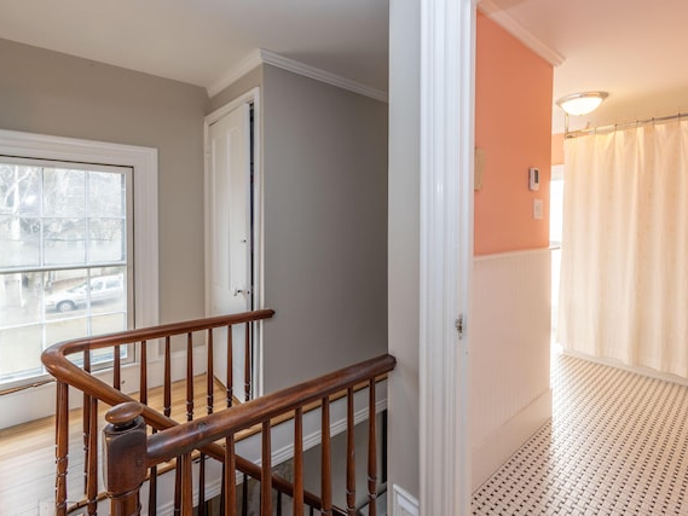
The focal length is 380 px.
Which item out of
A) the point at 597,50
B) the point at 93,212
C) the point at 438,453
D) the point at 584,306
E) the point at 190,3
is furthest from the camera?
the point at 584,306

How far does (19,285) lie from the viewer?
2.45 metres

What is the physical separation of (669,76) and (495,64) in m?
1.69

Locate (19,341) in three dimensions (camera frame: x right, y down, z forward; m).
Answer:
(-2.04, 0.53, 2.47)

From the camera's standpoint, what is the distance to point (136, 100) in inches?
108

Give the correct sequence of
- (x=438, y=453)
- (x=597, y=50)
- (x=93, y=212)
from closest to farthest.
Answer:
(x=438, y=453) → (x=597, y=50) → (x=93, y=212)

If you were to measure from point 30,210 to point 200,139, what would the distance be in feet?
3.95

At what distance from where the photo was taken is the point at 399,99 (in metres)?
1.38

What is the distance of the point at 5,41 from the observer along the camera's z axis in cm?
229

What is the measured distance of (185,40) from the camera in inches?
88.6

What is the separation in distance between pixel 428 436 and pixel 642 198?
3.01m

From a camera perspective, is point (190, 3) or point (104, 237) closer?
point (190, 3)

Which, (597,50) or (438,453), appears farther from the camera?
(597,50)

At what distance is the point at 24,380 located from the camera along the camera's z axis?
246 cm

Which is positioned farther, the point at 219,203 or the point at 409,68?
the point at 219,203

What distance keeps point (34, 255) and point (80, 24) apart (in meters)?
1.42

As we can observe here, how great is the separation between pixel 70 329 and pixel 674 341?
448cm

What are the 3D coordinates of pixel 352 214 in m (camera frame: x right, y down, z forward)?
(0.07, -0.33, 2.91)

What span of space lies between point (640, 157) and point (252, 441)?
3.63 metres

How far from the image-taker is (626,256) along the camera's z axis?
314 cm

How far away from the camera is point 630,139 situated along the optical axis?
3.10 metres

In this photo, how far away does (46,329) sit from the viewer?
256 cm

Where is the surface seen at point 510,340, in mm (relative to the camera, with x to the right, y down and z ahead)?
(911, 448, 2043)
